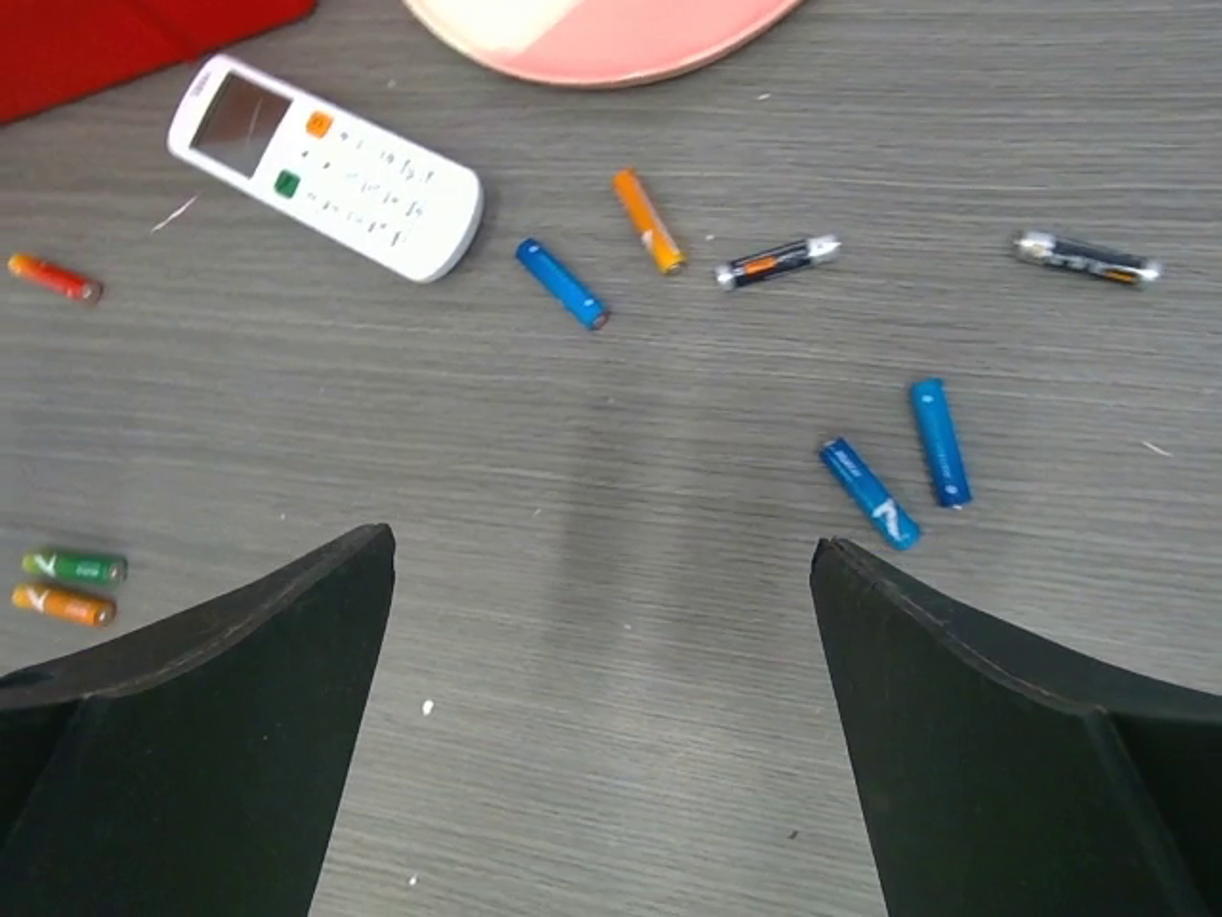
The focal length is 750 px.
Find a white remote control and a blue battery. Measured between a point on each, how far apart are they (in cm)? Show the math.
White remote control: pixel (325, 167), depth ~ 28.6 cm
Blue battery: pixel (560, 283), depth ~ 27.6 cm
Gap across the image ~ 10.3 cm
Depth gap = 28.6 - 27.6 = 1.0 cm
Straight-line distance = sqrt(gap across the image**2 + depth gap**2) = sqrt(10.3**2 + 1.0**2) = 10.3 cm
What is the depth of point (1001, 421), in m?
0.249
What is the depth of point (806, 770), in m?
0.249
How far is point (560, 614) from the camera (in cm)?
27.1
